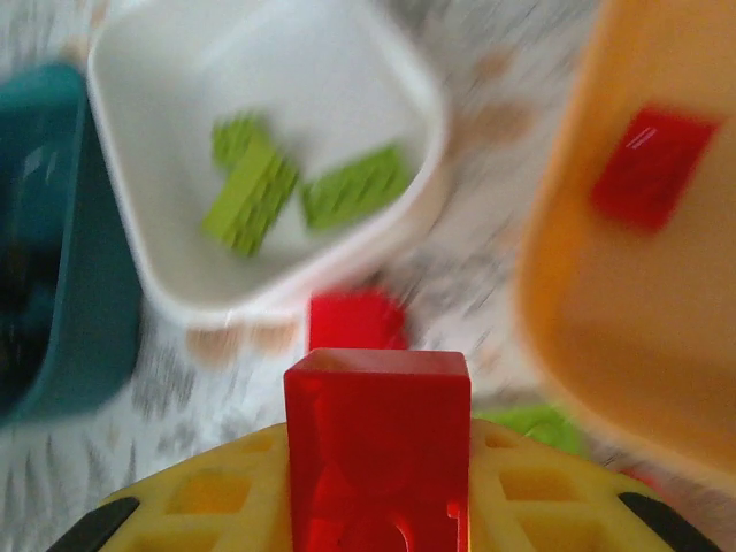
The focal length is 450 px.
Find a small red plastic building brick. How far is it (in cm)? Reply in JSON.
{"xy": [380, 419], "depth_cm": 6.7}
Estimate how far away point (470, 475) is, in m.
0.07
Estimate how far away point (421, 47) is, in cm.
27.9
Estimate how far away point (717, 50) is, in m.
0.21
